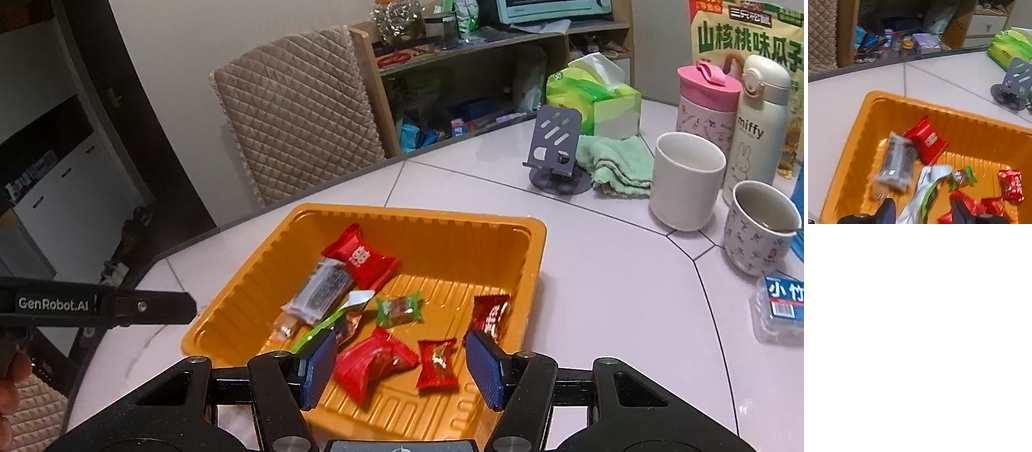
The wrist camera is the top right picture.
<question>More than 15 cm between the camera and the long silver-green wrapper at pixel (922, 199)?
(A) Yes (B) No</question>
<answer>(A) Yes</answer>
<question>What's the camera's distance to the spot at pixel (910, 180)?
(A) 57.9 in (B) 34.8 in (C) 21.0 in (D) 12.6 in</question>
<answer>(D) 12.6 in</answer>
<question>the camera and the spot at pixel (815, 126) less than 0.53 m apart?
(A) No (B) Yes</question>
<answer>(B) Yes</answer>
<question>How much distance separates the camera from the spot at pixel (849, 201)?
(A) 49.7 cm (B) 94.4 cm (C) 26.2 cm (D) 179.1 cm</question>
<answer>(C) 26.2 cm</answer>
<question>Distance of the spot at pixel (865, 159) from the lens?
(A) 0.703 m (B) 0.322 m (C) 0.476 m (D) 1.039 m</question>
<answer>(B) 0.322 m</answer>
